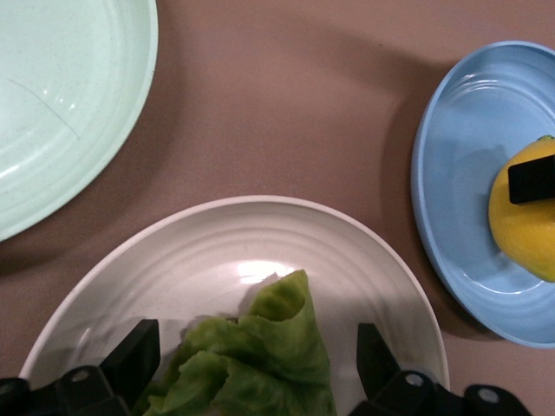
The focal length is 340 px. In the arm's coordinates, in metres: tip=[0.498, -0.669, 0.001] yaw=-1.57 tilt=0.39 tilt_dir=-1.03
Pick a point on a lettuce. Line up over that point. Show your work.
Lettuce: at (261, 368)
Going straight down, the gripper lands at: (259, 338)
Gap right in the picture ~ -0.004 m
Gap up in the picture ~ -0.007 m
Picture right, in the arm's axes = (cos(yaw), sin(yaw)) = (cos(-1.57), sin(-1.57)) = (0.001, -1.000)
Picture up, in the arm's axes = (-sin(yaw), cos(yaw)) = (1.000, 0.001)
Move = gap right * picture right + gap up * picture up = -0.004 * (0.001, -1.000) + (-0.007) * (1.000, 0.001) = (-0.007, 0.004) m
New position = tip + move = (0.498, -0.669) + (-0.007, 0.004) = (0.491, -0.665) m
Length of the move = sqrt((-0.007)**2 + 0.004**2) = 0.008 m
Already lined up (within 0.02 m)? 0.008 < 0.02, so yes
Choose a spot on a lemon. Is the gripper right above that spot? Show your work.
Lemon: at (519, 234)
Going straight down, the gripper lands at: (259, 338)
Gap right in the picture ~ 0.148 m
Gap up in the picture ~ 0.050 m
Picture right, in the arm's axes = (cos(yaw), sin(yaw)) = (cos(-1.57), sin(-1.57)) = (0.001, -1.000)
Picture up, in the arm's axes = (-sin(yaw), cos(yaw)) = (1.000, 0.001)
Move = gap right * picture right + gap up * picture up = 0.148 * (0.001, -1.000) + 0.050 * (1.000, 0.001) = (0.050, -0.148) m
New position = tip + move = (0.498, -0.669) + (0.050, -0.148) = (0.548, -0.817) m
Length of the move = sqrt(0.050**2 + (-0.148)**2) = 0.156 m
Lined up (within 0.02 m)? 0.156 >= 0.02, so no
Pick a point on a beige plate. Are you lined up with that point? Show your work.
Beige plate: at (261, 230)
Going straight down, the gripper lands at: (259, 338)
Gap right in the picture ~ 0.001 m
Gap up in the picture ~ 0.053 m
Picture right, in the arm's axes = (cos(yaw), sin(yaw)) = (cos(-1.57), sin(-1.57)) = (0.001, -1.000)
Picture up, in the arm's axes = (-sin(yaw), cos(yaw)) = (1.000, 0.001)
Move = gap right * picture right + gap up * picture up = 0.001 * (0.001, -1.000) + 0.053 * (1.000, 0.001) = (0.053, -0.001) m
New position = tip + move = (0.498, -0.669) + (0.053, -0.001) = (0.551, -0.670) m
Length of the move = sqrt(0.053**2 + (-0.001)**2) = 0.053 m
Lined up (within 0.02 m)? 0.053 >= 0.02, so no
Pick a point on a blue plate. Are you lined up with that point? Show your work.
Blue plate: at (460, 172)
Going straight down, the gripper lands at: (259, 338)
Gap right in the picture ~ 0.139 m
Gap up in the picture ~ 0.092 m
Picture right, in the arm's axes = (cos(yaw), sin(yaw)) = (cos(-1.57), sin(-1.57)) = (0.001, -1.000)
Picture up, in the arm's axes = (-sin(yaw), cos(yaw)) = (1.000, 0.001)
Move = gap right * picture right + gap up * picture up = 0.139 * (0.001, -1.000) + 0.092 * (1.000, 0.001) = (0.092, -0.139) m
New position = tip + move = (0.498, -0.669) + (0.092, -0.139) = (0.590, -0.808) m
Length of the move = sqrt(0.092**2 + (-0.139)**2) = 0.167 m
Lined up (within 0.02 m)? 0.167 >= 0.02, so no
